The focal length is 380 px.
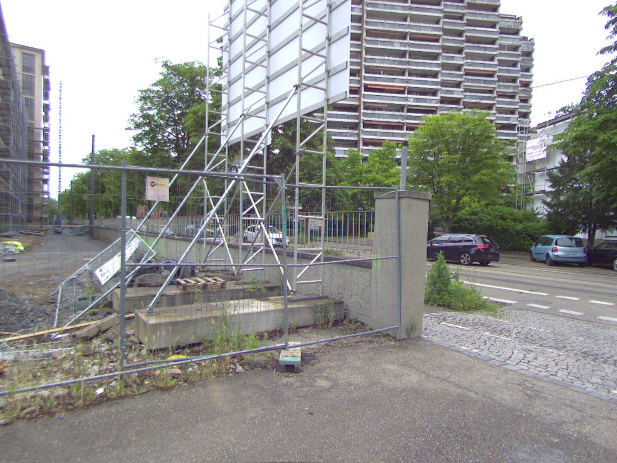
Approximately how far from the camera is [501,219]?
30255mm

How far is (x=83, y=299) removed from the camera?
241 inches

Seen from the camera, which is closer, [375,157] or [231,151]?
[231,151]

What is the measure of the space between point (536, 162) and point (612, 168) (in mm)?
19833

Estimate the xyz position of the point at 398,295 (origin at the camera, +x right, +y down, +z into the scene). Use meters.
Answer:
(1.20, 0.83, 5.16)

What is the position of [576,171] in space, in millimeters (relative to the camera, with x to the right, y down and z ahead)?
(14848, -3198, 21905)

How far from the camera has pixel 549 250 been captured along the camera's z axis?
20.6 m

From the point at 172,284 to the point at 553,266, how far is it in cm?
1842

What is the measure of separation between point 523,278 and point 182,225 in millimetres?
11952

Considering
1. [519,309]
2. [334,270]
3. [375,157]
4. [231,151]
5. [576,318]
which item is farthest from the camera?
[375,157]

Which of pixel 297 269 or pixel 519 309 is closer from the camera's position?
pixel 297 269

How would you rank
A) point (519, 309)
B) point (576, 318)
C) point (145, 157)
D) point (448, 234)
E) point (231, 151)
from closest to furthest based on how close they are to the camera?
1. point (576, 318)
2. point (519, 309)
3. point (231, 151)
4. point (145, 157)
5. point (448, 234)

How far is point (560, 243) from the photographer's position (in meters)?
20.4

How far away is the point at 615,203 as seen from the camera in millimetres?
23473

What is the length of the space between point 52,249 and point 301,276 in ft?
57.9

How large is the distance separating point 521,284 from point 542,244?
11.3 metres

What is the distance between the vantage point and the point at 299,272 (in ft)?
23.5

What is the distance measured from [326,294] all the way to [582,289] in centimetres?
879

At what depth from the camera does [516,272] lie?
47.8 feet

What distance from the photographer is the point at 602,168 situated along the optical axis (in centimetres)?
2016

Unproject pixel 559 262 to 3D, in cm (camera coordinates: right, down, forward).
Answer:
(1311, 157, 2056)

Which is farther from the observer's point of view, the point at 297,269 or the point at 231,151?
the point at 231,151

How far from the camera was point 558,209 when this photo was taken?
26278 mm
